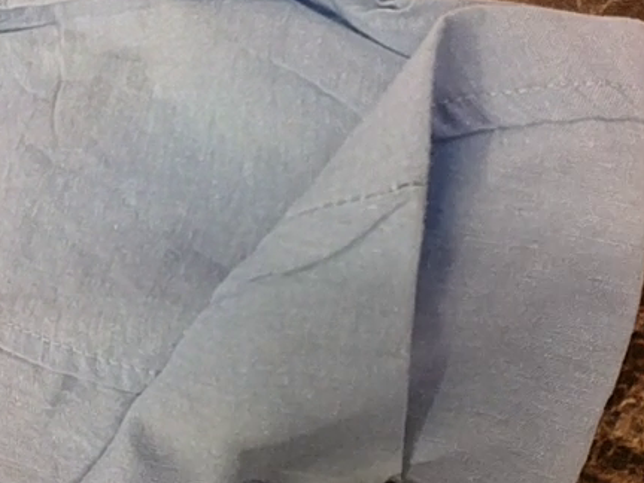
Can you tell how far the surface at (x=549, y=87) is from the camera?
9.6 cm
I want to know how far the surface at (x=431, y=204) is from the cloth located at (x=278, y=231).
3.1 cm
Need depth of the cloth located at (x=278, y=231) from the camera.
10.3 cm
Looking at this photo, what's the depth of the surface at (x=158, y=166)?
11.6 cm
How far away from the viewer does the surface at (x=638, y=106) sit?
9.2 cm
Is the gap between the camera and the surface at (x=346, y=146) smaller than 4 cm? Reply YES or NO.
NO
